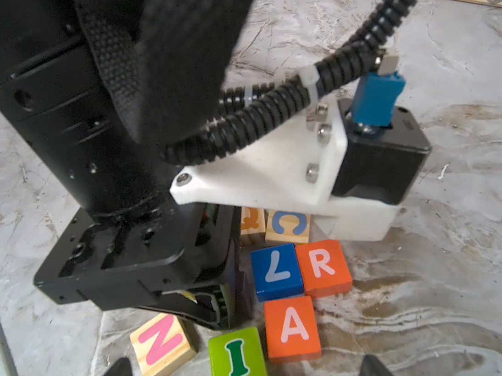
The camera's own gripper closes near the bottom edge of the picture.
Q1. In which lateral direction, left or right, does the blue block at column 276, row 264 sit relative to the gripper?
A1. right

Q2. Distance from the jaw tips to the blue block at column 276, row 264 along the approach axis?
A2. 9.8 centimeters

